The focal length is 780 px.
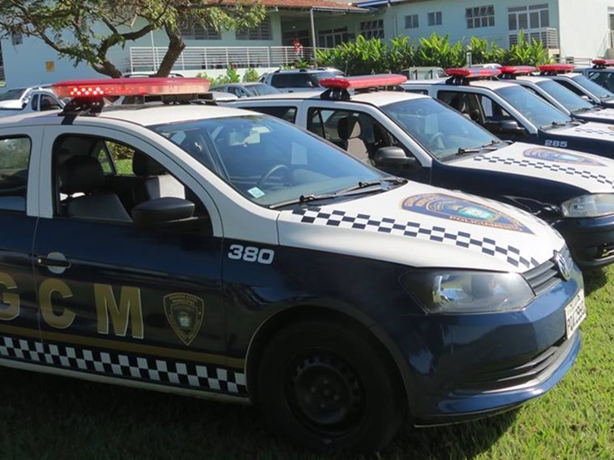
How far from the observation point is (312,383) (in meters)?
3.47

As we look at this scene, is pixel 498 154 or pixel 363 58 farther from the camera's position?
pixel 363 58

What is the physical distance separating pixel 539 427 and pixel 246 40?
37196mm

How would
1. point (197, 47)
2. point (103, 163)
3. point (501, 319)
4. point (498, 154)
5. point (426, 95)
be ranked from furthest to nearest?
point (197, 47)
point (426, 95)
point (498, 154)
point (103, 163)
point (501, 319)

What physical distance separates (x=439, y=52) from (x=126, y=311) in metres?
32.2

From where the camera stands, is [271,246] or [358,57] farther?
[358,57]

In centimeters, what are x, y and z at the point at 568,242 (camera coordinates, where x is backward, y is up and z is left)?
(-566, -9, -191)

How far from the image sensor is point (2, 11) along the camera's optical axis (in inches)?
584

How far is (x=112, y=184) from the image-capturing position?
468 cm

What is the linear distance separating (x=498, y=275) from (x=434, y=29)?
3964 centimetres

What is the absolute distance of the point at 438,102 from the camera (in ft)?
23.5

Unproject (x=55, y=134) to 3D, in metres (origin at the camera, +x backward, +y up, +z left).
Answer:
(-4.12, 0.50, 1.31)

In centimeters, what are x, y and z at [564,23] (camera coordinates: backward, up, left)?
(-3729, 993, -1238)

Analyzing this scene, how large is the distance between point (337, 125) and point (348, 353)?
3677 mm

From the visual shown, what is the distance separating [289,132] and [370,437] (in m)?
2.03

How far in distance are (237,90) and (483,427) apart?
19497 millimetres

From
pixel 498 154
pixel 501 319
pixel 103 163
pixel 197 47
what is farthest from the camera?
pixel 197 47

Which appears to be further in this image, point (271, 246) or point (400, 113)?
point (400, 113)

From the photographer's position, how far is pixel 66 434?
392 centimetres

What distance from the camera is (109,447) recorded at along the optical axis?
12.2 feet

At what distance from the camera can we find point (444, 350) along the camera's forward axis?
3.19m

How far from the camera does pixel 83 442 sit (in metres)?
3.82

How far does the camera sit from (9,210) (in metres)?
4.18
